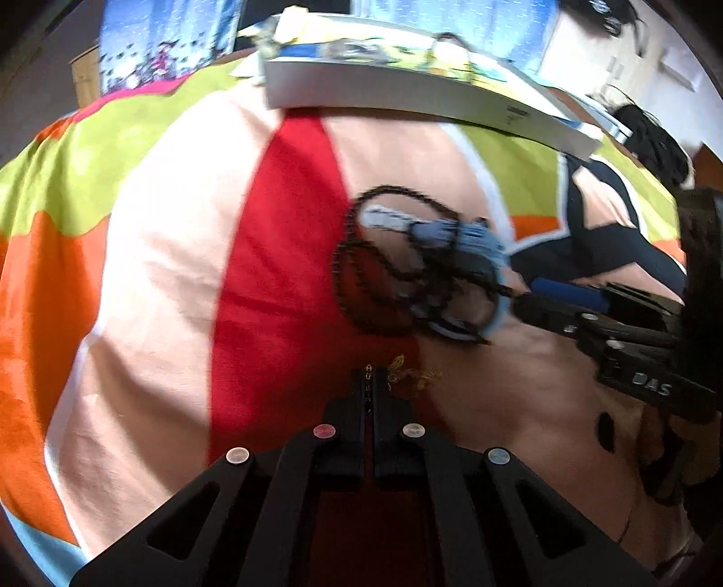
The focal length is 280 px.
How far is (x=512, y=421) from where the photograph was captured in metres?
0.12

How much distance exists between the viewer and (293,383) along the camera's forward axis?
118 millimetres

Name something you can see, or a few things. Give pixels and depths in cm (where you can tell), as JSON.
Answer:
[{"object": "watch", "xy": [475, 244], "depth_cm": 14.1}, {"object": "thin gold chain", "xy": [409, 374]}]

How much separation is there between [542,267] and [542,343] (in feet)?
0.22

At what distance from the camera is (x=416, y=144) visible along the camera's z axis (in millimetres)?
171

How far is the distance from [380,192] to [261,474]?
16.3 cm

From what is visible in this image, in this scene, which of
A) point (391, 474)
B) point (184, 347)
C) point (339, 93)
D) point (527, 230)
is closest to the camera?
point (391, 474)

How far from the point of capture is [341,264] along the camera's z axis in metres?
0.15

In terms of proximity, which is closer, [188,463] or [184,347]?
[188,463]

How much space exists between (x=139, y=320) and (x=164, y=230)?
0.05 m

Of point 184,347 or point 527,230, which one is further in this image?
point 527,230

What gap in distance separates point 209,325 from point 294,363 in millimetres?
44

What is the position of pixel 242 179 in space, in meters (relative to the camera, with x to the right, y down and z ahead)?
(-0.069, -0.071, 0.137)

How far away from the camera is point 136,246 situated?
0.11 metres

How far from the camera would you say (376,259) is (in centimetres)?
15.8

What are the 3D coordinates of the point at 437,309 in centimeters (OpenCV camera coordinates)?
(4.0, 0.3, 14.6)

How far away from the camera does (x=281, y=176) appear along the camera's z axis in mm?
146

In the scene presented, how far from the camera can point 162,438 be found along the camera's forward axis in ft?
0.26
